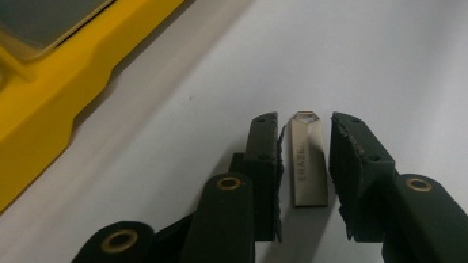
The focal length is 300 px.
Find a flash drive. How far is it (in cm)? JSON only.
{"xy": [307, 166], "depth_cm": 9.5}
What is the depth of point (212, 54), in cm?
14.5
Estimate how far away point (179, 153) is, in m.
0.119
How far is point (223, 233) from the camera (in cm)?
5.6
